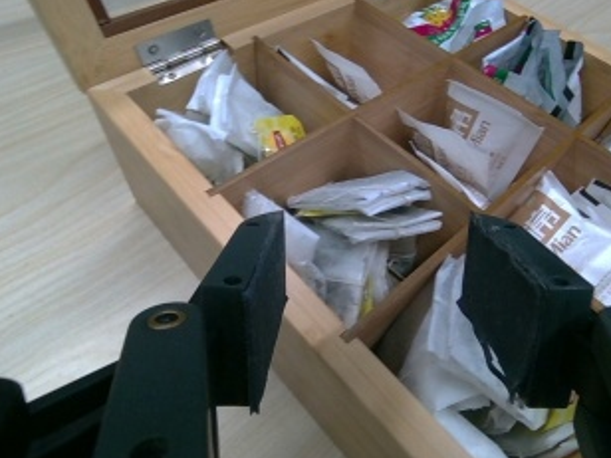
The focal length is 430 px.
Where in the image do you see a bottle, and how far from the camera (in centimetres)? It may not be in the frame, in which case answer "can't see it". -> can't see it
what depth is the spot at (112, 274) at -> About 22.0 cm.
From the camera's viewpoint, is the spot at (397, 195) closer in than the spot at (387, 78)? (yes/no) -> Yes
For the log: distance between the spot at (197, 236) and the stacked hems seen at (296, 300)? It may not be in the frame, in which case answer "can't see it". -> can't see it
Locate a sachet with one point. It may not be in the frame, in which case answer "can't see it". -> (367, 197)
